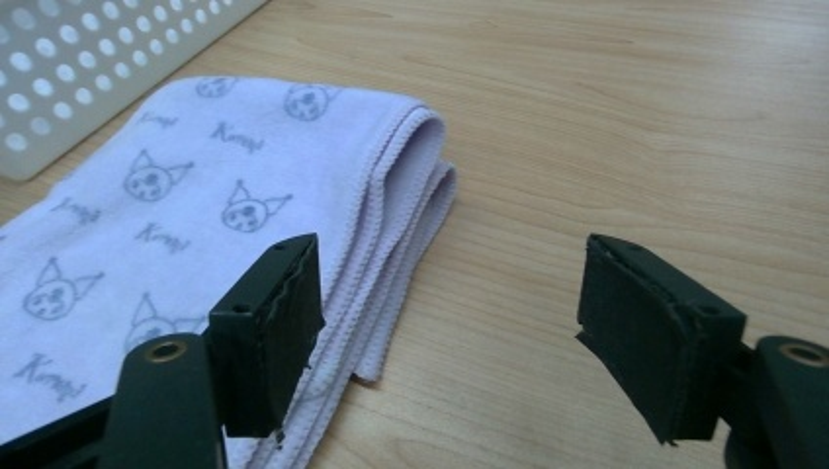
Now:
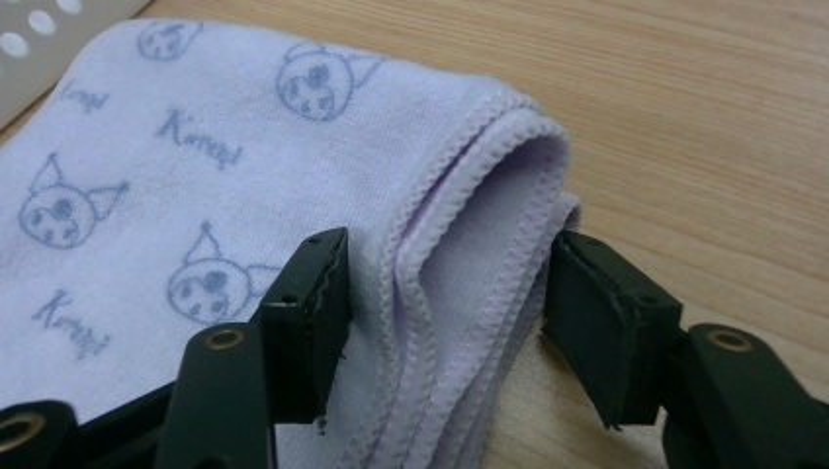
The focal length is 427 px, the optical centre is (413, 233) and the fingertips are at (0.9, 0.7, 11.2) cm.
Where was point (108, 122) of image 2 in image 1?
[179, 132]
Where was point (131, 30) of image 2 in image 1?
[191, 82]
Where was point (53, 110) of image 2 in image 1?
[139, 127]
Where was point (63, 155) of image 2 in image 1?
[150, 150]
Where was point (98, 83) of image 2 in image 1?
[170, 112]
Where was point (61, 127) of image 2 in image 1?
[147, 136]
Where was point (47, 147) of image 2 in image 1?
[139, 147]
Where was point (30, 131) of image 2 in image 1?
[125, 139]
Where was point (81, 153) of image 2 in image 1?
[162, 149]
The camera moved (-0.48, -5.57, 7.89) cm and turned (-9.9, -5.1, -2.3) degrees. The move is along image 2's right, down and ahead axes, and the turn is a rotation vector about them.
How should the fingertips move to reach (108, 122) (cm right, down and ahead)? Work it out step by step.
In image 1: (179, 132)
Lens distortion: small
Corrected for the turn = (179, 132) rotated by (9.9, 5.1, 2.3) degrees = (220, 47)
Parallax in x = 220 - 108 = 112 px
Pixels from centre = 220 - 413 = -193 px
Depth = (focal length * move right - pixels from centre * move ahead) / parallax = (427 * (-0.48) - (-193) * 7.89) / 112 = (-204.96 - (-1522.77)) / 112 = 1317.81 / 112 = 11.8 cm
Right of the camera = (x - centre x) * depth / focal length = (108 - 413) * 11.8 / 427 = -8.4 cm
Down from the camera = (y - centre y) * depth / focal length = (122 - 233) * 11.8 / 427 = -3.1 cm
From the fingertips = (right, down, depth) - fingertips = (-8.4, -3.1, 11.8) - (0.9, 0.7, 11.2) = (-9.3, -3.8, 0.6) cm
Between the fingers? no
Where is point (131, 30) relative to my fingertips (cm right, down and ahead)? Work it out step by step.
In image 1: (191, 82)
Lens distortion: small
Corrected for the turn = (191, 82) rotated by (9.9, 5.1, 2.3) degrees = (230, -7)
Parallax in x = 230 - 131 = 99 px
Pixels from centre = 230 - 413 = -183 px
Depth = (focal length * move right - pixels from centre * move ahead) / parallax = (427 * (-0.48) - (-183) * 7.89) / 99 = (-204.96 - (-1443.87)) / 99 = 1238.91 / 99 = 12.5 cm
Right of the camera ≈ -8.4 cm
Down from the camera ≈ -6.0 cm
From the fingertips = (right, down, depth) - fingertips = (-8.4, -6.0, 12.5) - (0.9, 0.7, 11.2) = (-9.3, -6.7, 1.3) cm
Between the fingers? no
